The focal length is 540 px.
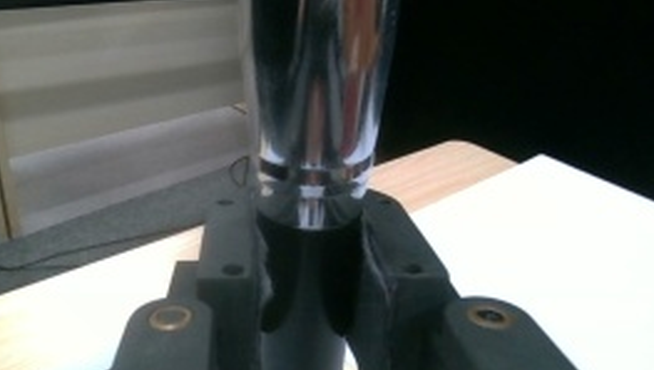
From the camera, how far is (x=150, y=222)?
1579 millimetres

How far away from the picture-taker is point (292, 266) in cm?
8.4

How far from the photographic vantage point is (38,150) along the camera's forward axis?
4.399 feet

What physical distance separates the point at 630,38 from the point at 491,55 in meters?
0.28

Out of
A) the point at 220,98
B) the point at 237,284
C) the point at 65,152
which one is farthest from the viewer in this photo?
the point at 220,98

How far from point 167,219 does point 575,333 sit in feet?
4.57

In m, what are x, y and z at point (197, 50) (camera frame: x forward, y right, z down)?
(1.610, -0.395, -0.408)

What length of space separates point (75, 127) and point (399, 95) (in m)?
0.88

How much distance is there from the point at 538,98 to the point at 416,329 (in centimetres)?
117.8

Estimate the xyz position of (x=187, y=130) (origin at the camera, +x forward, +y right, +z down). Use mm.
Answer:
(1780, -472, -185)

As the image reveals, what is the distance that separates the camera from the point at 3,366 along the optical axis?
0.29m

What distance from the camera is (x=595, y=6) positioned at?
3.408 feet

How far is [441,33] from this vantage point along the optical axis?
132.2 centimetres

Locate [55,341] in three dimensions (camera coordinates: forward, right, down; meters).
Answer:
(0.317, -0.171, 0.099)

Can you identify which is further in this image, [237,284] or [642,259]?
[642,259]

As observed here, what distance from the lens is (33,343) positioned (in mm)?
311

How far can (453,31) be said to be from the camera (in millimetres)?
1290

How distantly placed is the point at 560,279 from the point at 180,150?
1523 mm

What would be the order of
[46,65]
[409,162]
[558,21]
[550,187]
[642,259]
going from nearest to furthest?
[642,259] → [550,187] → [409,162] → [558,21] → [46,65]

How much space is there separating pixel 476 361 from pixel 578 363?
340 millimetres

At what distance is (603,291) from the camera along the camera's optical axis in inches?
17.05

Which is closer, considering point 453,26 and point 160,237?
point 453,26

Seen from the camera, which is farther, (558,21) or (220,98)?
(220,98)
